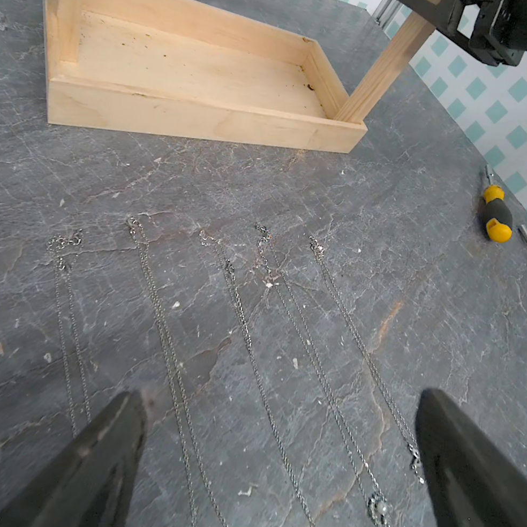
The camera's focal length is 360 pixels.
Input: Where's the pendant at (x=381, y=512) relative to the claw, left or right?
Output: right
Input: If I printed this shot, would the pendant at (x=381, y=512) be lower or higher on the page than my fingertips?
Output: lower
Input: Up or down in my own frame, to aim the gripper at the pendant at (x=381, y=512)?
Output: down
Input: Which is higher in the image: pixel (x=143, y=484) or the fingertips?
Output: the fingertips
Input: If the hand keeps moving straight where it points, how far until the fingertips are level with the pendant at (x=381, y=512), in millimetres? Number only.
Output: 55
